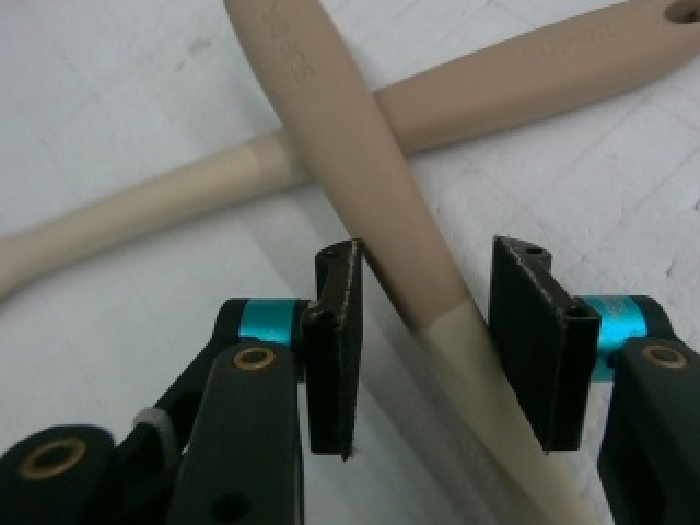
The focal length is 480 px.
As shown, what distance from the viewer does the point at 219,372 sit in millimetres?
65

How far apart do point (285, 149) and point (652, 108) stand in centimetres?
10.0

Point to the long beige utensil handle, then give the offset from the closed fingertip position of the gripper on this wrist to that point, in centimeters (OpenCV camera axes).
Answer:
(372, 154), offset (-1.1, -3.0, -0.8)

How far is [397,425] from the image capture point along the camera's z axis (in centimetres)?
11.0

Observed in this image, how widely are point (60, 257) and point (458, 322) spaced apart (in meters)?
0.115

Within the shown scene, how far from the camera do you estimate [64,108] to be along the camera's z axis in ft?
0.586

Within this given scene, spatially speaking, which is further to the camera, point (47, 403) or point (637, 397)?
point (47, 403)

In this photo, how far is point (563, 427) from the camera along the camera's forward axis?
6.9cm

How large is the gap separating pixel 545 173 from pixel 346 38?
8.2 centimetres

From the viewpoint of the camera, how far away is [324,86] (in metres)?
0.108

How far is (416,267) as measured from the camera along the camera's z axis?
0.319 feet

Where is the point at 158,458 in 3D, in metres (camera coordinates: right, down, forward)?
(-0.025, 0.025, 0.063)

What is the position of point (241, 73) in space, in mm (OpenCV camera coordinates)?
(-37, -65, 164)

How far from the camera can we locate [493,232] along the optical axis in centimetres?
12.1

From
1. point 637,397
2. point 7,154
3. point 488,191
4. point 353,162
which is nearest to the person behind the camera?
point 637,397

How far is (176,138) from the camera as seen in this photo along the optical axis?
6.29 inches

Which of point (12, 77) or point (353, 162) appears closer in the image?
point (353, 162)

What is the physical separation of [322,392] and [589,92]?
0.342ft
